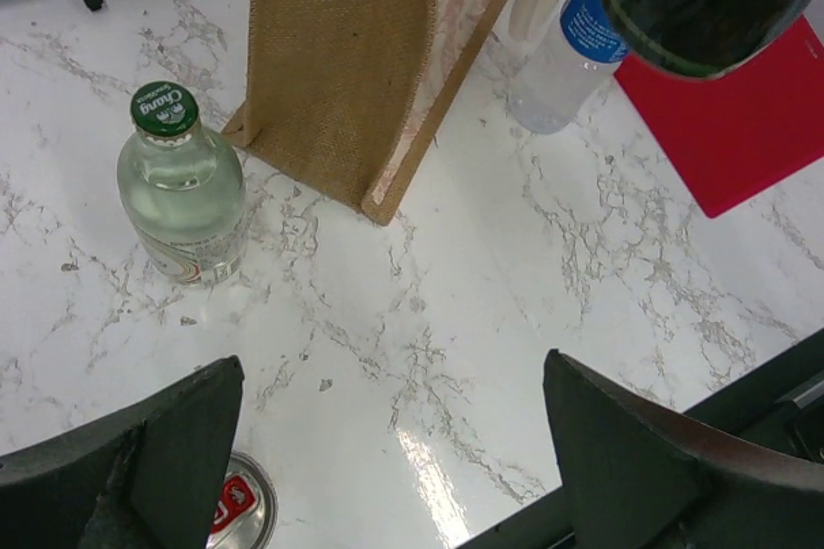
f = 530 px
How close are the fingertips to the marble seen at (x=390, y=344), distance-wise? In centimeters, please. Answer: 25 centimeters.
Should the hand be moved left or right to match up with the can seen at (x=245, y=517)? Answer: Left.
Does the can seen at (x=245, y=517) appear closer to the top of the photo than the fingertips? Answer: No.
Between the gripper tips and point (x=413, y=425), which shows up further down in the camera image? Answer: Point (x=413, y=425) is further down in the camera image.
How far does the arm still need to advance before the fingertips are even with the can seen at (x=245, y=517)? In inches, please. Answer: 1 inch.
